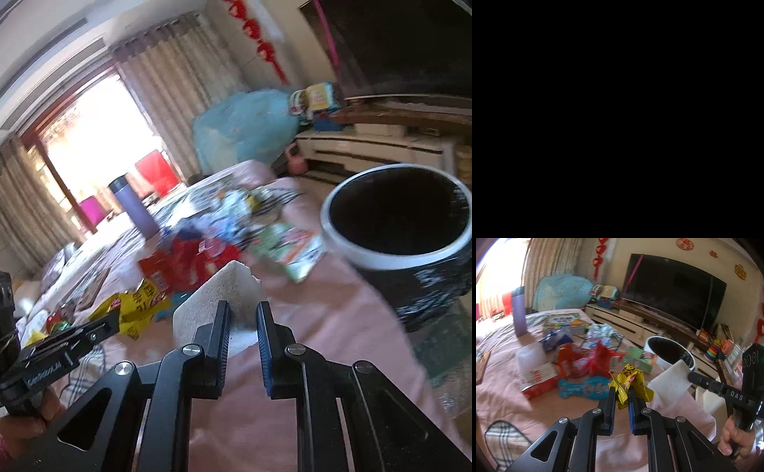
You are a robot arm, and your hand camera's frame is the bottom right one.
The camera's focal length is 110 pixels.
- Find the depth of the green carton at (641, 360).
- ~29.5 centimetres
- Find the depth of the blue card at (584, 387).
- ~20.2 centimetres
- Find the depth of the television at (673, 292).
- ~98.9 centimetres
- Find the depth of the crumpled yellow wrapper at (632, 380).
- ~11.7 centimetres
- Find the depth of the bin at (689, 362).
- ~36.4 centimetres
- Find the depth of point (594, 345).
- ~30.8 centimetres
